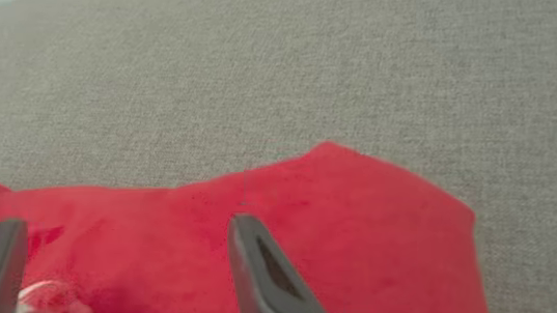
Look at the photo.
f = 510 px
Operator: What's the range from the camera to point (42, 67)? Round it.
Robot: 32 centimetres
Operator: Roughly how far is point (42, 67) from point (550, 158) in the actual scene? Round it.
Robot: 28 centimetres
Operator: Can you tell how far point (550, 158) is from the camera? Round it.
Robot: 17 centimetres
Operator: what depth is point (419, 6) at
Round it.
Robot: 25 centimetres
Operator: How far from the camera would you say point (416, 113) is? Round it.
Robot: 20 centimetres
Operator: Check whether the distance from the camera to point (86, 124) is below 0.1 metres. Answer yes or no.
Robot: no
